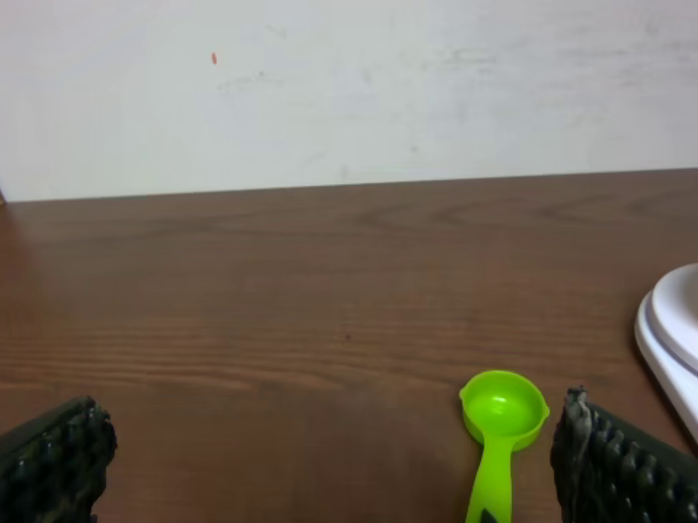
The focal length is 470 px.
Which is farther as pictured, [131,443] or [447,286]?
[447,286]

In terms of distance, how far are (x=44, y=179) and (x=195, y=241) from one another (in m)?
0.295

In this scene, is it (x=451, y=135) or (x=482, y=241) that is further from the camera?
(x=451, y=135)

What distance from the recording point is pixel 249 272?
0.454 metres

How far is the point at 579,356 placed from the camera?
0.329 meters

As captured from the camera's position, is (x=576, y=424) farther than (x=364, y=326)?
No

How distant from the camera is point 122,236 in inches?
21.26

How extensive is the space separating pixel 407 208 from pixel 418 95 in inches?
5.27

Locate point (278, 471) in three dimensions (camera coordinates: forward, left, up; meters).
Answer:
(0.270, 0.041, -0.121)

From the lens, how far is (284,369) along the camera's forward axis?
33.9 centimetres

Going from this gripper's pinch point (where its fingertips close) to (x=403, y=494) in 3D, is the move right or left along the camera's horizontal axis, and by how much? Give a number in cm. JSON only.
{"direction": "right", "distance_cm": 3.3}

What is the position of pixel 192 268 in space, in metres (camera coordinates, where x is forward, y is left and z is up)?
(0.468, 0.156, -0.007)

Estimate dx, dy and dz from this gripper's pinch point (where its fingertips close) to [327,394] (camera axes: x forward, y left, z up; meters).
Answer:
(0.221, 0.011, -0.055)

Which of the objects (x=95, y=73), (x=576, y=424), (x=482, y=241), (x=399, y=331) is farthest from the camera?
(x=95, y=73)

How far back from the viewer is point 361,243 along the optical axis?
1.591 ft

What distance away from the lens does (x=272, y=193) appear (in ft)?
1.997

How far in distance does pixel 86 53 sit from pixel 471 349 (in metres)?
0.545

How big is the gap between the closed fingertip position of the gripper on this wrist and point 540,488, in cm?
20.6

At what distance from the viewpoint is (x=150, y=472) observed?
274mm

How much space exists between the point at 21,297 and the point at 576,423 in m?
0.507

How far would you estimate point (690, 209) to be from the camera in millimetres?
491

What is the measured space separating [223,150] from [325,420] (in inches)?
16.24

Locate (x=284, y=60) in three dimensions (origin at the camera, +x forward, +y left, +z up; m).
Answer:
(0.539, 0.075, 0.231)

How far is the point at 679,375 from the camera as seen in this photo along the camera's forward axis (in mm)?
280

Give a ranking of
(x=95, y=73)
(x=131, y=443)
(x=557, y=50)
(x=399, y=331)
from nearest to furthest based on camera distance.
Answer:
(x=131, y=443)
(x=399, y=331)
(x=557, y=50)
(x=95, y=73)

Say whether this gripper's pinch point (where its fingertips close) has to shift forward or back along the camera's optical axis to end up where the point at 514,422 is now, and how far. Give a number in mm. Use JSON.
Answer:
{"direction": "forward", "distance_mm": 179}

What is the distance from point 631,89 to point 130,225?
602 mm
